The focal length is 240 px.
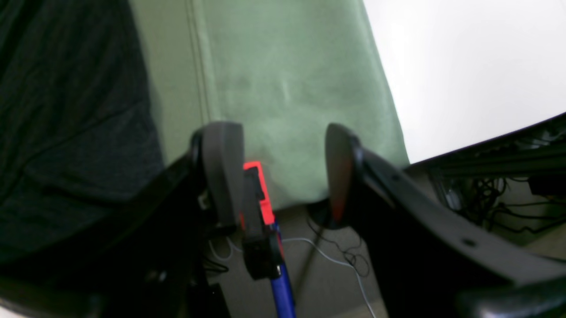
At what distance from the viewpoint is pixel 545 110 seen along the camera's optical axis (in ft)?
0.753

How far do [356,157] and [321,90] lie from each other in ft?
0.501

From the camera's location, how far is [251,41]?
0.751 ft

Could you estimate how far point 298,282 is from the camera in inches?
35.37

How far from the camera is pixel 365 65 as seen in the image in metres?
0.222

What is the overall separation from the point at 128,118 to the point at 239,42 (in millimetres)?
125

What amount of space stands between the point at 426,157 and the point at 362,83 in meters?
0.089

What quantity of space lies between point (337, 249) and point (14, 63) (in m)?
0.939

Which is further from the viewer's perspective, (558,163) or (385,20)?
(558,163)

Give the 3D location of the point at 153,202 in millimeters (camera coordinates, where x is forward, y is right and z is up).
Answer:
(67, -36, -12)

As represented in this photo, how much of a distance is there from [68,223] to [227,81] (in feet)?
0.613

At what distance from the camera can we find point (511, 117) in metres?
0.227

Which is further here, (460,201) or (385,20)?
(460,201)

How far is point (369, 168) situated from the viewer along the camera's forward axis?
0.080 meters

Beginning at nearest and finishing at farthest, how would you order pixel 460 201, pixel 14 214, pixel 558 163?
pixel 14 214 < pixel 558 163 < pixel 460 201

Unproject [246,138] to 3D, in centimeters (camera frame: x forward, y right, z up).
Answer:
(21.7, -3.3, 1.9)

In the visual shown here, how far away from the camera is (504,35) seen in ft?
0.783

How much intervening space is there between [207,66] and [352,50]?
13.6 cm

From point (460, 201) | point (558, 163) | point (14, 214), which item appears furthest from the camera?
point (460, 201)

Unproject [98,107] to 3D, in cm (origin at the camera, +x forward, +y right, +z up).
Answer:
(22.4, -17.2, 4.9)

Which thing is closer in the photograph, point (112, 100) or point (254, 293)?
point (112, 100)

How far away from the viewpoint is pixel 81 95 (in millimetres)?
226

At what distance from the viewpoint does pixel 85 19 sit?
0.779ft
